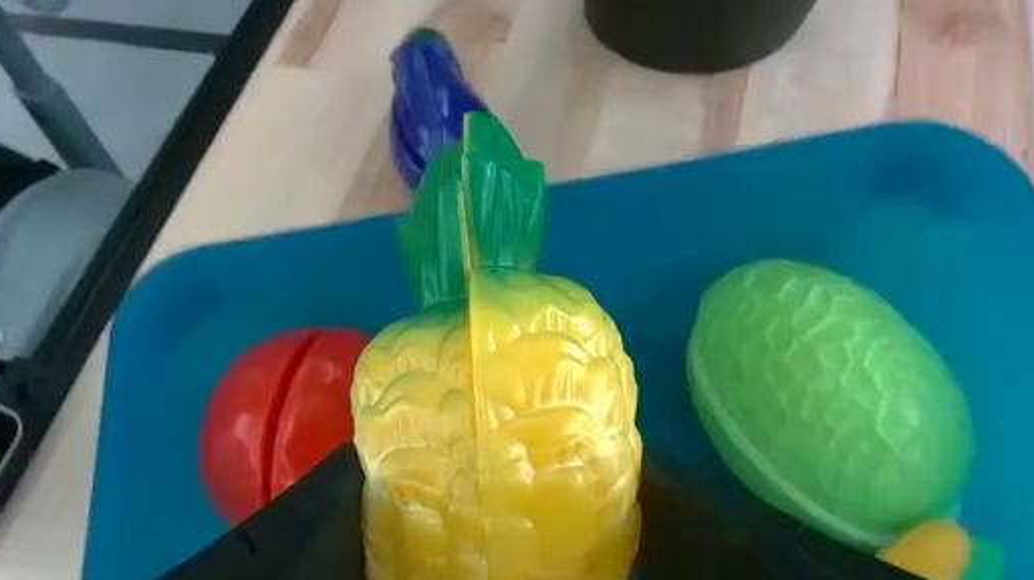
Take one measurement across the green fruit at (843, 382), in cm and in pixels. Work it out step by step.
Actual span ≈ 4.7 cm
Edge pixels: (744, 482), (905, 321)
Apparent span = sqrt((905 - 744)^2 + (482 - 321)^2) = 228 px
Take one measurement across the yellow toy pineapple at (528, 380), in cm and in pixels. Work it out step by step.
Actual span ≈ 4.0 cm
Edge pixels: (353, 395), (630, 372)
Apparent span = sqrt((630 - 353)^2 + (395 - 372)^2) = 278 px
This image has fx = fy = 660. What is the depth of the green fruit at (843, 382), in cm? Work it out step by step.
Distance from the camera = focal length * actual span / apparent span = 660 * 4.7 / 228 = 13.6 cm
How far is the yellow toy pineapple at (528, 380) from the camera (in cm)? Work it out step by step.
Distance from the camera = focal length * actual span / apparent span = 660 * 4.0 / 278 = 9.5 cm
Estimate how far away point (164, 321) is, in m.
0.147
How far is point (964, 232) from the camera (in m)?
0.135
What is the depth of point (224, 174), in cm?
24.3
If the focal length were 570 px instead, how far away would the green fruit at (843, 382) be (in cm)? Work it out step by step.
Distance from the camera = focal length * actual span / apparent span = 570 * 4.7 / 228 = 11.8 cm
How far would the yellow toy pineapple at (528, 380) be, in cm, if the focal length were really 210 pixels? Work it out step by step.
Distance from the camera = focal length * actual span / apparent span = 210 * 4.0 / 278 = 3.0 cm
